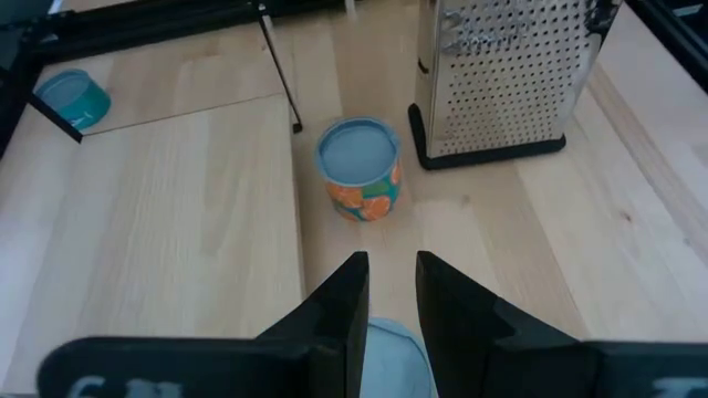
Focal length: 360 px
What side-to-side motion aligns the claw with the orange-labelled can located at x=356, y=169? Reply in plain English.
For the fingers to line up with the orange-labelled can located at x=356, y=169, the hand should shift 1.1 cm left.

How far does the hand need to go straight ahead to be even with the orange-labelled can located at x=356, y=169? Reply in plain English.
Along where the gripper points, the separation between its tips and the orange-labelled can located at x=356, y=169 is 16.1 cm.

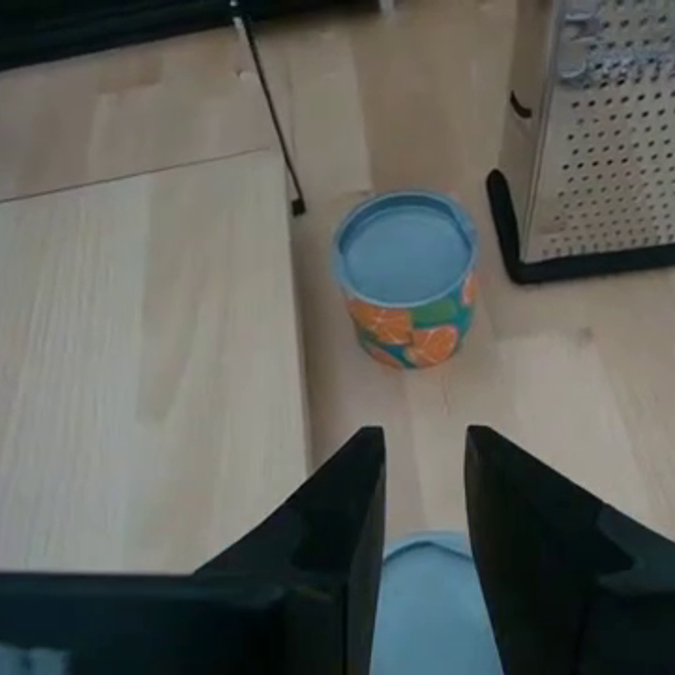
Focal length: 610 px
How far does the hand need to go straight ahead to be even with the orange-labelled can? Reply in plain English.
Along where the gripper points, the separation between its tips and the orange-labelled can is 16.1 cm.

